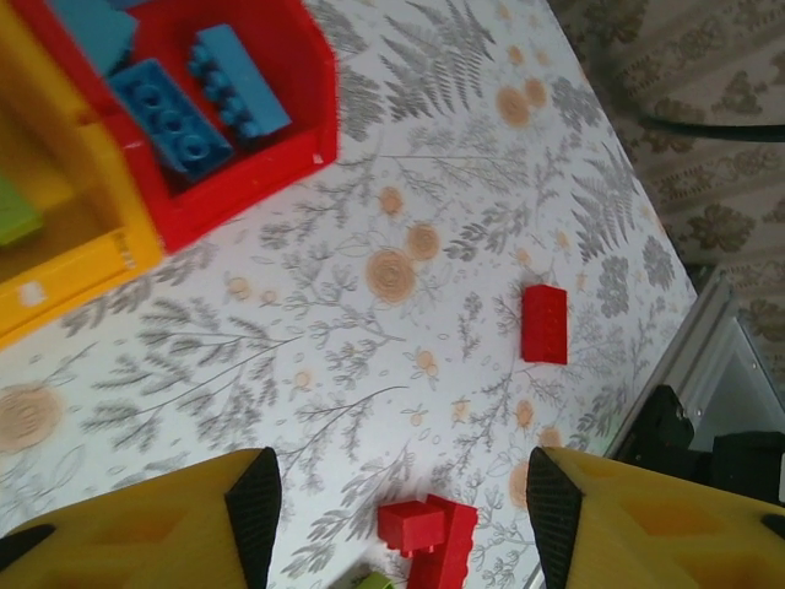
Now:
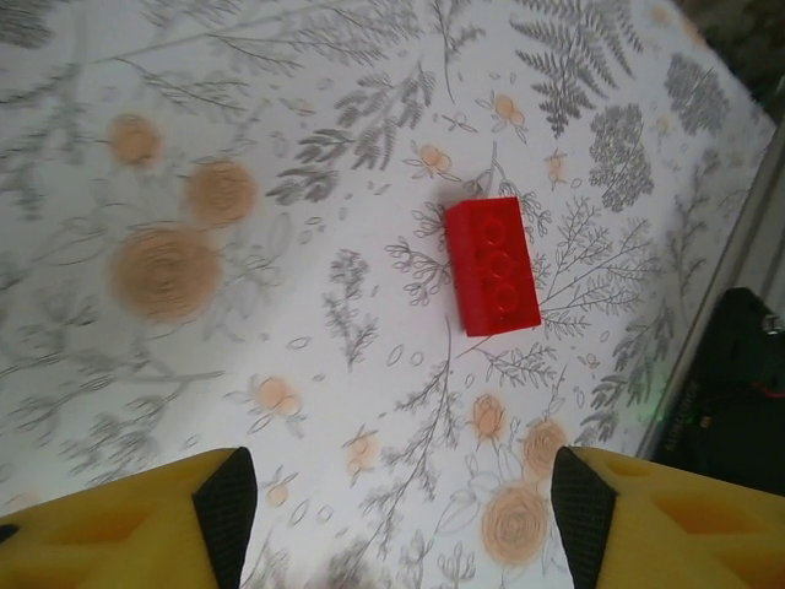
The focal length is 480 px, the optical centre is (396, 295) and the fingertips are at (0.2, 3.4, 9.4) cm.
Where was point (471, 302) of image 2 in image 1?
[532, 341]
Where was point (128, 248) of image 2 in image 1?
[377, 256]
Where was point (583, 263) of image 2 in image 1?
[585, 341]
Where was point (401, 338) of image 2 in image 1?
[490, 351]
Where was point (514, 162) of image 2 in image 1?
[561, 271]
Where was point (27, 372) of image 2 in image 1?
[321, 306]
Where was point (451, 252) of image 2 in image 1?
[523, 312]
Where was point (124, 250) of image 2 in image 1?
[375, 257]
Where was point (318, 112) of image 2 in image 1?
[474, 213]
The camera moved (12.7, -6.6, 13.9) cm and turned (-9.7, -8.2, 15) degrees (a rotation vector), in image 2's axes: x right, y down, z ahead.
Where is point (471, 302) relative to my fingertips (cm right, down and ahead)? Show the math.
Match in image 1: (532, 341)
Lens distortion: small
Corrected for the turn = (532, 341) rotated by (9.7, 8.2, -15) degrees = (607, 212)
Disparity in x = 607 - 471 = 136 px
Pixels from centre = 607 - 396 = 211 px
Depth = (focal length * move right - pixels from centre * move ahead) / disparity = (480 * 12.7 - 211 * 13.9) / 136 = (6096 - 2932.9) / 136 = 3163.1 / 136 = 23.3 cm
Right of the camera = (x - centre x) * depth / focal length = (471 - 396) * 23.3 / 480 = 3.6 cm
Down from the camera = (y - centre y) * depth / focal length = (302 - 295) * 23.3 / 480 = 0.3 cm
Offset = (right, down, depth) - fingertips = (3.6, 0.3, 23.3) - (0.2, 3.4, 9.4) = (3.4, -3.1, 13.9) cm
If I closed now, would that point be between the fingertips? no
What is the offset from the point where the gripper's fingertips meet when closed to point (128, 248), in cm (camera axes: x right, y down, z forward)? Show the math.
Match in image 1: (377, 256)
Lens distortion: small
Corrected for the turn = (377, 256) rotated by (9.7, 8.2, -15) degrees = (425, 170)
Disparity in x = 425 - 128 = 297 px
Pixels from centre = 425 - 396 = 29 px
Depth = (focal length * move right - pixels from centre * move ahead) / disparity = (480 * 12.7 - 29 * 13.9) / 297 = (6096 - 403.1) / 297 = 5692.9 / 297 = 19.2 cm
Right of the camera: about -10.9 cm
Down from the camera: about -1.9 cm
Offset = (right, down, depth) - fingertips = (-10.9, -1.9, 19.2) - (0.2, 3.4, 9.4) = (-11.1, -5.3, 9.8) cm
If I closed now, would that point be between the fingertips? no
